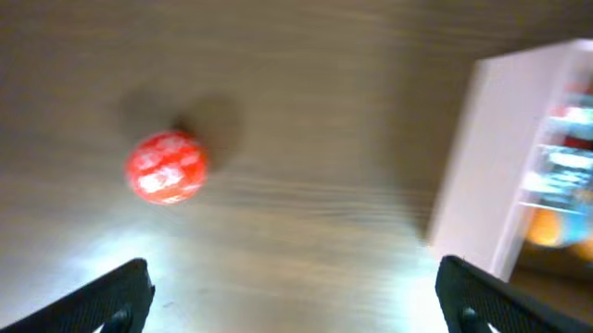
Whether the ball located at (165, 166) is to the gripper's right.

no

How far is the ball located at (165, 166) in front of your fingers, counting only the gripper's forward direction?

about 15.0 centimeters

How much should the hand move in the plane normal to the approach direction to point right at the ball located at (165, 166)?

left 10.8 centimeters, down 3.5 centimeters

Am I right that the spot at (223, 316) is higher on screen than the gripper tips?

no

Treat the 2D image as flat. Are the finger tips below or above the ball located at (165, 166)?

below

